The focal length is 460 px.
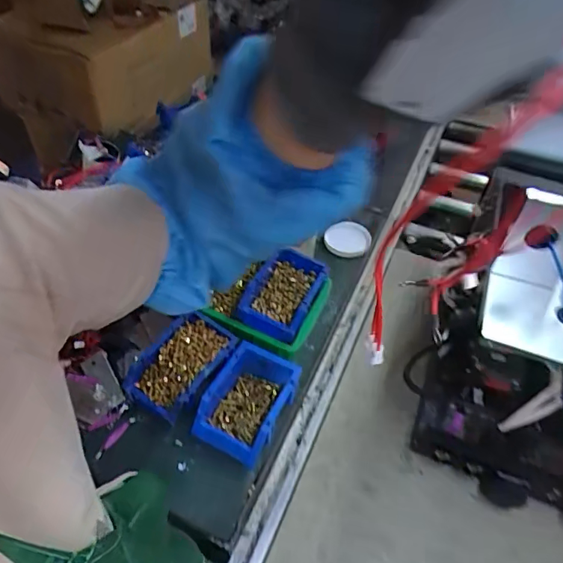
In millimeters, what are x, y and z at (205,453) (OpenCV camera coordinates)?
(-112, 253, 681)

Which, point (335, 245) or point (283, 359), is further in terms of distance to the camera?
point (335, 245)

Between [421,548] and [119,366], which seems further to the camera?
[119,366]

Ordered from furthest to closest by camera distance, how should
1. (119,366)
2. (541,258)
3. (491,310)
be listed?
1. (119,366)
2. (491,310)
3. (541,258)

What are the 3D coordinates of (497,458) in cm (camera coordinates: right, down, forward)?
(29.8, 24.4, 64.0)

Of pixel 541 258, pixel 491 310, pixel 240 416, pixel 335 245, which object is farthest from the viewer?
pixel 335 245

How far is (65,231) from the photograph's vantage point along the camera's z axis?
0.818 ft

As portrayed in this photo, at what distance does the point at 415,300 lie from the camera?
0.975 meters

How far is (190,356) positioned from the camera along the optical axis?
706 millimetres

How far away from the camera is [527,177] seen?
23.8 cm

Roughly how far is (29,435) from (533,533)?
681 millimetres

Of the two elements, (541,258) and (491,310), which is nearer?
(541,258)

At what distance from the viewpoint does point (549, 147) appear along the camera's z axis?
0.753 feet

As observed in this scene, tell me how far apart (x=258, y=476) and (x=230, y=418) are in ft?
0.306

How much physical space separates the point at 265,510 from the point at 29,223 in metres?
0.571

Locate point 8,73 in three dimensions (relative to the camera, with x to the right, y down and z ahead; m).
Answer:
(-0.779, -0.595, 1.324)

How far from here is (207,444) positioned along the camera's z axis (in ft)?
2.239

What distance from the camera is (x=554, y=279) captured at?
528mm

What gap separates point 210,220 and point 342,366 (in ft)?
1.937

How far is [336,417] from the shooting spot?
2.526ft

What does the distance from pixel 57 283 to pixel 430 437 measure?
581 mm

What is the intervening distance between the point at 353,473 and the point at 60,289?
1.944 feet

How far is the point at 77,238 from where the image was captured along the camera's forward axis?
25.3 cm
